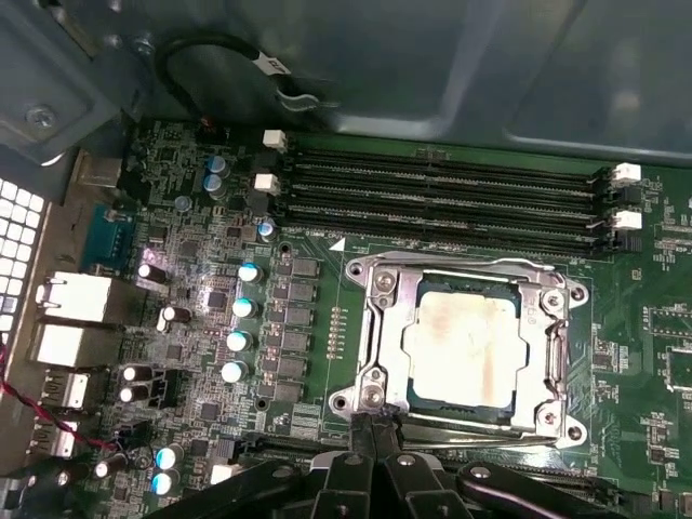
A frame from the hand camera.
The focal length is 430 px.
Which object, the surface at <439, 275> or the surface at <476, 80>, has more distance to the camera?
the surface at <439, 275>
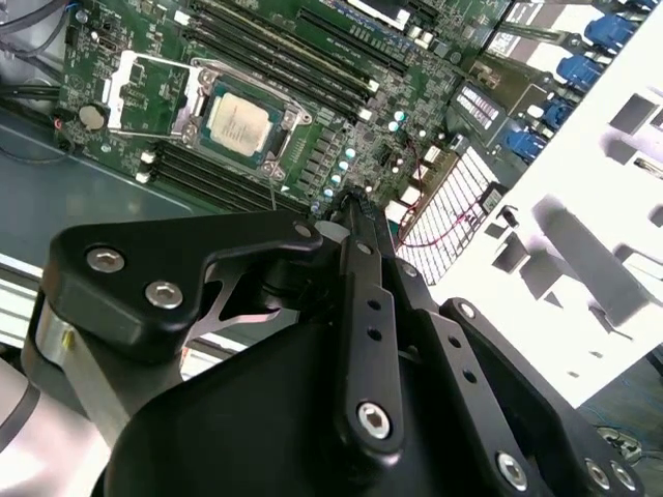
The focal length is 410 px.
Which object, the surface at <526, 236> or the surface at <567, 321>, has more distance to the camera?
the surface at <567, 321>
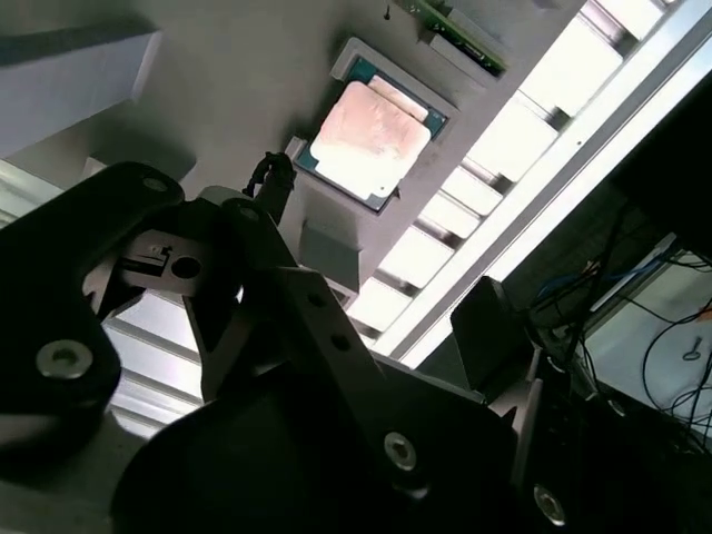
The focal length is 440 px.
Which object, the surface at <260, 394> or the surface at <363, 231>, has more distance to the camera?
the surface at <363, 231>
